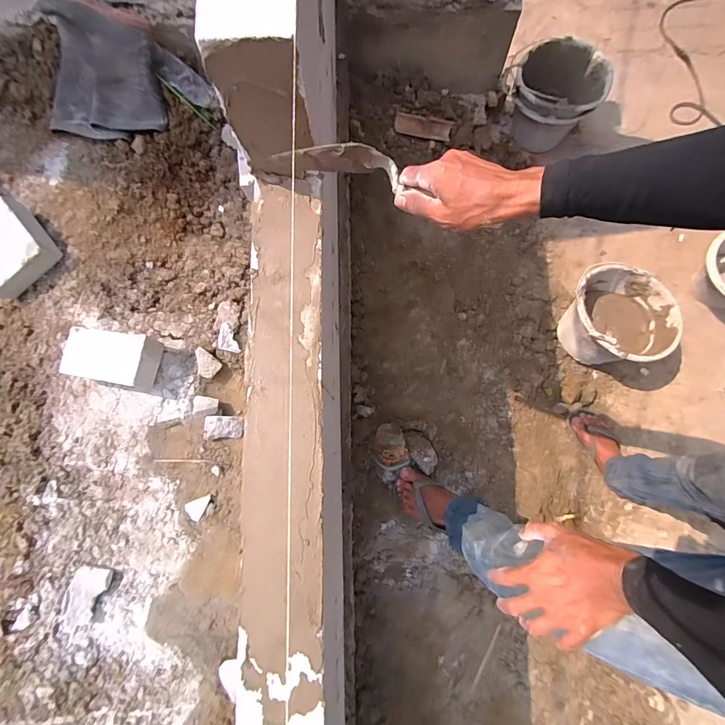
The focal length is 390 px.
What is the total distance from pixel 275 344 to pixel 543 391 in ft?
3.098

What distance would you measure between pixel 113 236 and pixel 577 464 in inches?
58.08

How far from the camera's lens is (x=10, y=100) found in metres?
1.031

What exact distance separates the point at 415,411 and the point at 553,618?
60.9 centimetres

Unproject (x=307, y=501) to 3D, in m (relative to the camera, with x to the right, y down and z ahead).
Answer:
(-0.067, 0.170, 0.472)

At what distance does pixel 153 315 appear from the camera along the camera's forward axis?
38.08 inches

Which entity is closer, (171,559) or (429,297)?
(171,559)

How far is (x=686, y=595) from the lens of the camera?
0.350 m

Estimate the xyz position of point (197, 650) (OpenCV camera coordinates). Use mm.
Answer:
(-340, 592, 795)

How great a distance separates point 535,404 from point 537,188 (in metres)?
0.895

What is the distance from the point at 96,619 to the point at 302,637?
2.105ft

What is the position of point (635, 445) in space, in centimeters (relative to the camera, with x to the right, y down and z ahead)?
(80.7, 24.4, 114.2)

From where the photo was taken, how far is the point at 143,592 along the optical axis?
0.817m

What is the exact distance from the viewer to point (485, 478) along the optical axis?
1.018m

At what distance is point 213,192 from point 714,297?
5.102 ft

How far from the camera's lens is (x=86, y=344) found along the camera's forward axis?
85.9 centimetres

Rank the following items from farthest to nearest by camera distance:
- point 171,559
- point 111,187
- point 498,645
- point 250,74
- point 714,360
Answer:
point 714,360 > point 111,187 > point 498,645 > point 171,559 > point 250,74

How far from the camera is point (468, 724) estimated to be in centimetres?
87.5

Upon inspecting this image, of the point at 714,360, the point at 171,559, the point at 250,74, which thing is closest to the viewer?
the point at 250,74

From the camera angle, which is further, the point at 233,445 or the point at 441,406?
the point at 441,406

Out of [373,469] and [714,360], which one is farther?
[714,360]

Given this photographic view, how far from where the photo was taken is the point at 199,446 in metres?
0.913

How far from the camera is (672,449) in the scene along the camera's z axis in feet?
3.691
